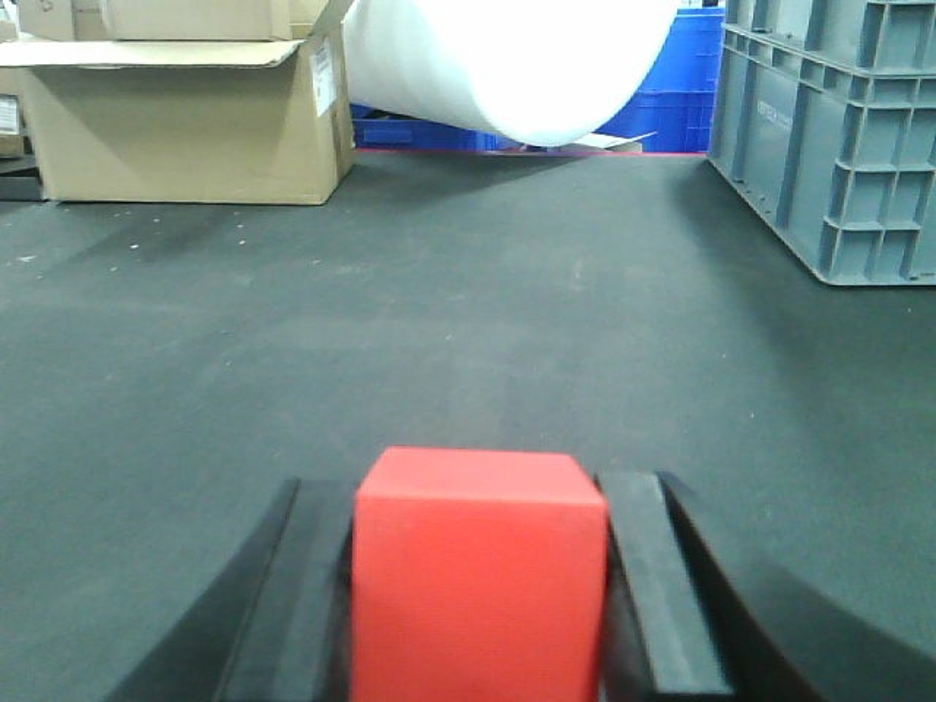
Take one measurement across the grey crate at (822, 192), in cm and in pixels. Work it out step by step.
Real size ≈ 24.1 cm
Edge pixels: (822, 62), (822, 280)
Size in the image = 280 - 62 = 218 px
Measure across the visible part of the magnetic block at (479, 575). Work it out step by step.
Real size ≈ 3.1 cm
Edge pixels: (352, 574), (604, 577)
Size in the image = √((604 - 352)² + (577 - 574)²) = 252 px
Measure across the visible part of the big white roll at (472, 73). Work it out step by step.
Real size ≈ 53.2 cm
Edge pixels: (348, 73), (645, 73)
Size in the image = 645 - 348 = 297 px
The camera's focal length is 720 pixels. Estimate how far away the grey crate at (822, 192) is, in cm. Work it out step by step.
Distance from the camera = focal length × real size / size in the image = 720 × 24.1 / 218 = 79.6 cm
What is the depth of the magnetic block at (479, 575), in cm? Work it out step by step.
Distance from the camera = focal length × real size / size in the image = 720 × 3.1 / 252 = 8.9 cm
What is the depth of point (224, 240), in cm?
100.7
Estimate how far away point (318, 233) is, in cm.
101.9
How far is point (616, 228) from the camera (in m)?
1.00
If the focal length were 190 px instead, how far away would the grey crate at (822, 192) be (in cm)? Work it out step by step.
Distance from the camera = focal length × real size / size in the image = 190 × 24.1 / 218 = 21.0 cm
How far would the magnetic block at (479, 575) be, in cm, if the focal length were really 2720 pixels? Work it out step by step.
Distance from the camera = focal length × real size / size in the image = 2720 × 3.1 / 252 = 33.5 cm
